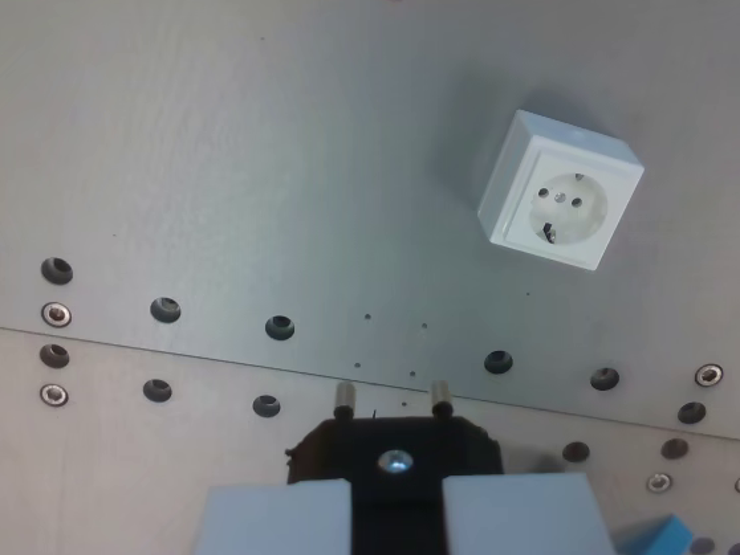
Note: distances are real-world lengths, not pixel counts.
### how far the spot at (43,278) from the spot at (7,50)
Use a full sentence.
The estimated distance from the spot at (7,50) to the spot at (43,278) is 133 millimeters.

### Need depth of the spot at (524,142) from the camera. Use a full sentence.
Seen from the camera, the spot at (524,142) lies at a depth of 408 millimeters.

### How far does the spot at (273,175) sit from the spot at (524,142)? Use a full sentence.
Taking depth into account, the spot at (524,142) and the spot at (273,175) are 141 millimeters apart.

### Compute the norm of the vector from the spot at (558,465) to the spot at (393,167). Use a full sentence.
In the real scene, the spot at (558,465) and the spot at (393,167) are separated by 245 millimeters, point to point.

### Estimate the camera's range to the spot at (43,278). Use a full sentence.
The range from the camera to the spot at (43,278) is 484 millimeters.

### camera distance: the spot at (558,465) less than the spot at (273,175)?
No.

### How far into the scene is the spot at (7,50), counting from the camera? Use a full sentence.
The spot at (7,50) has a depth from the camera of 426 millimeters.

